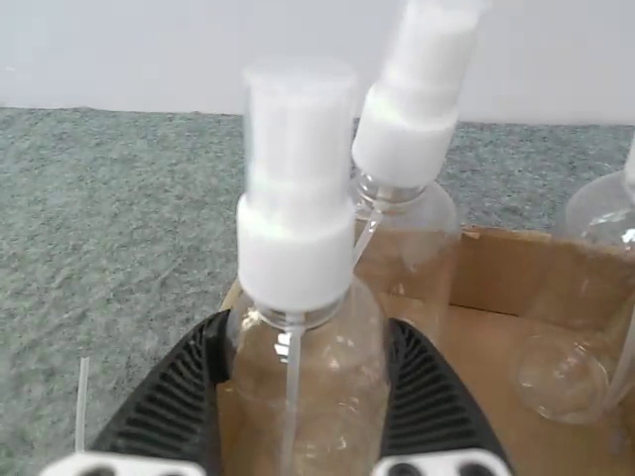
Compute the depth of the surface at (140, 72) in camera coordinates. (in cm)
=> 37.2 cm
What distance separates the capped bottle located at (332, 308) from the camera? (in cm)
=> 9.1 cm
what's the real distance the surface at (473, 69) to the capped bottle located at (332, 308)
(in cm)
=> 28.6 cm
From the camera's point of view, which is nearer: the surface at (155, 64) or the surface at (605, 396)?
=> the surface at (605, 396)
